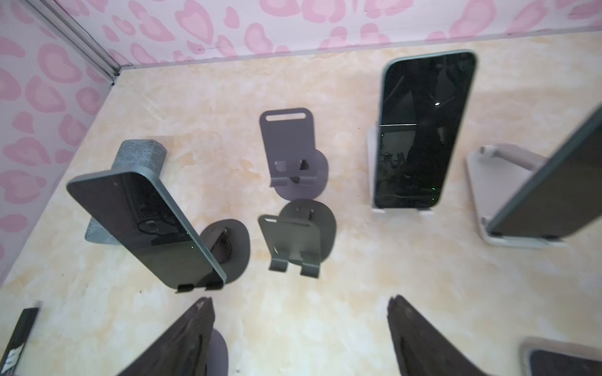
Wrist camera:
Using only one horizontal arrow key, which one, right or left, walks a crosshair from the phone seen at (x=427, y=82) onto the grey block seen at (x=145, y=153)?
left

Reading the objects left to right like words in a sentence, does the grey block seen at (x=145, y=153) come before or after the phone seen at (x=427, y=82)?
before

